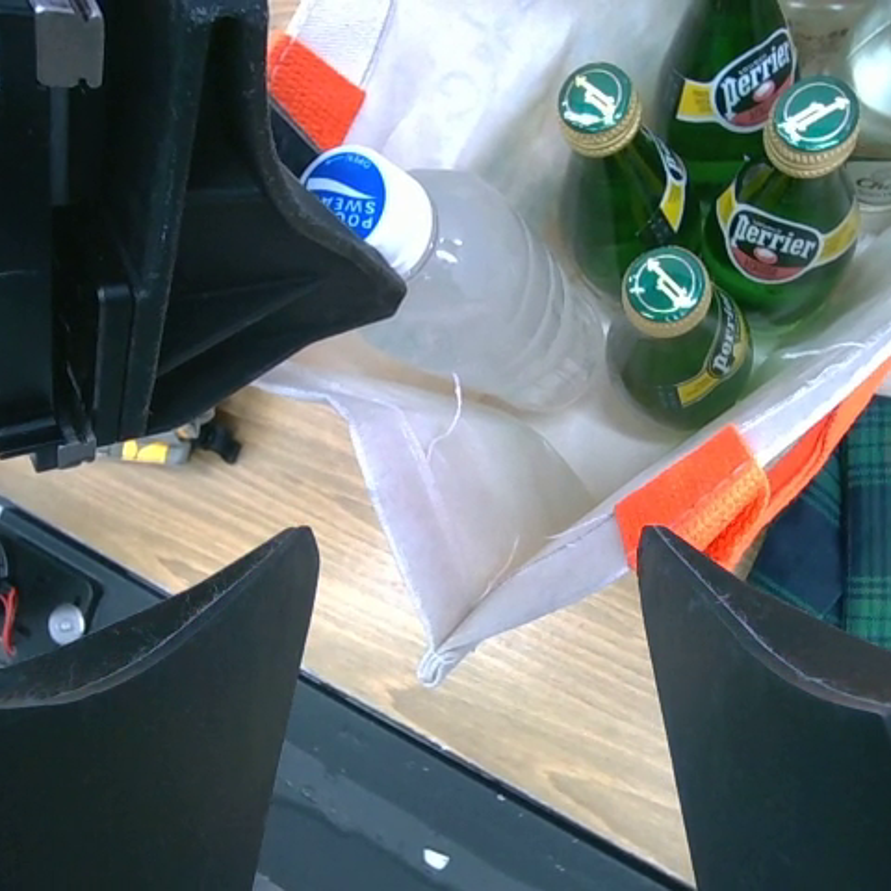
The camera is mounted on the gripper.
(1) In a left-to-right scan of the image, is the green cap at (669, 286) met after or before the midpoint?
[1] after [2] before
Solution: 1
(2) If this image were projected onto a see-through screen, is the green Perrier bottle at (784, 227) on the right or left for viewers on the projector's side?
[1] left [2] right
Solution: 2
